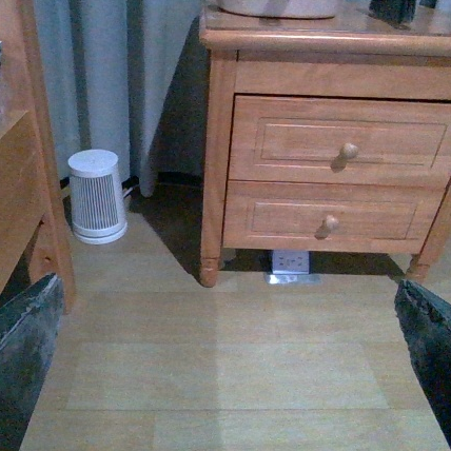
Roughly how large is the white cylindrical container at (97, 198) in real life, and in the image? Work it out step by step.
Physical size ≈ 21.8 cm
Edges: (89, 150), (102, 242)
Size in pixels = √((102 − 89)² + (242 − 150)²) = 93 px
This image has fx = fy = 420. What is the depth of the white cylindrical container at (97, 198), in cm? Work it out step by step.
Distance = focal length × physical size ÷ size in pixels = 420 × 21.8 ÷ 93 = 98.5 cm
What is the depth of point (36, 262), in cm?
67.0
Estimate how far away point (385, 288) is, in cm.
86.4
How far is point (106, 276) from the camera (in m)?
0.893
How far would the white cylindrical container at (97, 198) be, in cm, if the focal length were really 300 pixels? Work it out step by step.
Distance = focal length × physical size ÷ size in pixels = 300 × 21.8 ÷ 93 = 70.3 cm
